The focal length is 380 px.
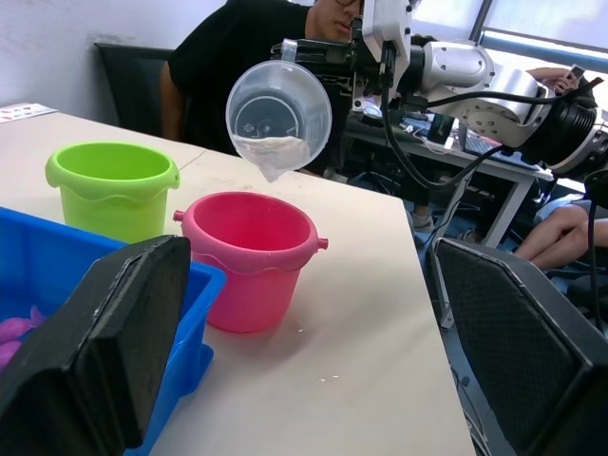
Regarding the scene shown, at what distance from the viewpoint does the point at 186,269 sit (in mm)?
96

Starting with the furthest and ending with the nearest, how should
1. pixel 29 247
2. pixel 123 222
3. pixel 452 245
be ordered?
pixel 123 222
pixel 29 247
pixel 452 245

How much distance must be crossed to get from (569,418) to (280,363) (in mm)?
247

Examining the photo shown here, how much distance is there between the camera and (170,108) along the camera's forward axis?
0.89 m

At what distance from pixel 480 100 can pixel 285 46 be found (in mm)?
175

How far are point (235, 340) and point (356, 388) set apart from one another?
100 mm

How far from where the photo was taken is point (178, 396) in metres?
0.23

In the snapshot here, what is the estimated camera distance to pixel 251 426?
0.23 metres

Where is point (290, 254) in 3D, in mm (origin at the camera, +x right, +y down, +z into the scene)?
(-9, 19, 261)

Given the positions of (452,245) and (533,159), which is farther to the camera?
(533,159)

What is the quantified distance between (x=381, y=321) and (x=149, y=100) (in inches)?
32.38

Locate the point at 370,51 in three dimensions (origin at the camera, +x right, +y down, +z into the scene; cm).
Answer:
(5.1, -13.1, 27.8)

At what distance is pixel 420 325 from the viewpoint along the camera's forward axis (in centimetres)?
36.0

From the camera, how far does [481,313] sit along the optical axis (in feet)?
0.25

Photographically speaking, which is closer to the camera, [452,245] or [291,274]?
[452,245]

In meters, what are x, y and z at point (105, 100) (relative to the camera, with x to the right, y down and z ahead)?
(-0.480, -0.308, 0.899)

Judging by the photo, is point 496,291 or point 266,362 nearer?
point 496,291

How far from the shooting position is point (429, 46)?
0.31 metres

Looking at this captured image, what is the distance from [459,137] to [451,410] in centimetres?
109.8

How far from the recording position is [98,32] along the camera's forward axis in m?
0.83

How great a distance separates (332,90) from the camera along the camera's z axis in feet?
1.06

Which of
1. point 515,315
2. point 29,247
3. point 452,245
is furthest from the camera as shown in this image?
point 29,247
